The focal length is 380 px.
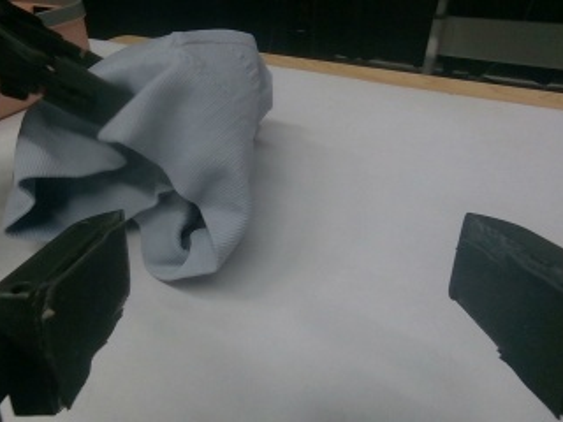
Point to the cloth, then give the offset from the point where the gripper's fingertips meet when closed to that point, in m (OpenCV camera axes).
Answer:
(187,132), offset (-0.049, -0.047, 0.082)

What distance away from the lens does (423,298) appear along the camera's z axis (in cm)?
20.9

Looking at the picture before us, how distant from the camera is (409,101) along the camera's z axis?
399mm

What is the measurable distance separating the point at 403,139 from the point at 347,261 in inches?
6.14

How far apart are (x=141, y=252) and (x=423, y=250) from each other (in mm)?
172

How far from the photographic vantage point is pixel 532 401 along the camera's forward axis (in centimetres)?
16.8

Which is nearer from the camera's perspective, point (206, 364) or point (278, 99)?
point (206, 364)

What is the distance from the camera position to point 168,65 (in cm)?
19.3

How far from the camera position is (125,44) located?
2.020 feet

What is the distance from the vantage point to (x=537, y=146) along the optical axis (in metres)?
0.325

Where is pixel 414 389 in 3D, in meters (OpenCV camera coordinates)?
(0.058, 0.078, 0.171)

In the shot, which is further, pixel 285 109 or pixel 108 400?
pixel 285 109

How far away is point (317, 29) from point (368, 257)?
5.738ft

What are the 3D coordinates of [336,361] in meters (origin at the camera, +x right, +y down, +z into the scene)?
(0.026, 0.070, 0.181)

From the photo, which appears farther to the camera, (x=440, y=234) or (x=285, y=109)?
(x=285, y=109)

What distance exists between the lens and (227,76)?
0.689 feet

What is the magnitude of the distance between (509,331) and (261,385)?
0.120 meters

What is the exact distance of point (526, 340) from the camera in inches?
2.97
